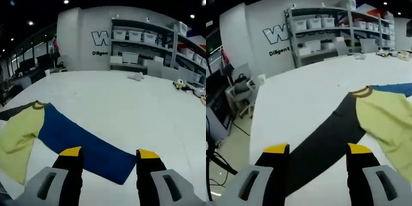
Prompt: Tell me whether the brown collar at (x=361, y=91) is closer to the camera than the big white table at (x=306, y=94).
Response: yes

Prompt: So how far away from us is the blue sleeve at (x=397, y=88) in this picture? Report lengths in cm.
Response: 38.5 cm

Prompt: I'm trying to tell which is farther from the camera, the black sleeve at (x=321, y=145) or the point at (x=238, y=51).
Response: the point at (x=238, y=51)

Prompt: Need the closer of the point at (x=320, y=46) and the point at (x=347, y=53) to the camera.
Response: the point at (x=347, y=53)

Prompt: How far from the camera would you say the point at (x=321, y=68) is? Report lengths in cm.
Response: 82.8 cm

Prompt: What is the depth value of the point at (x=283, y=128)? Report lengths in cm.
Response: 35.3 cm

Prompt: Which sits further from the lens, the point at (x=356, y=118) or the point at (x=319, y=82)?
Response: the point at (x=319, y=82)

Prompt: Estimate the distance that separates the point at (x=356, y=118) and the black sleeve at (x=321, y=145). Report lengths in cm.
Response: 15.0 cm

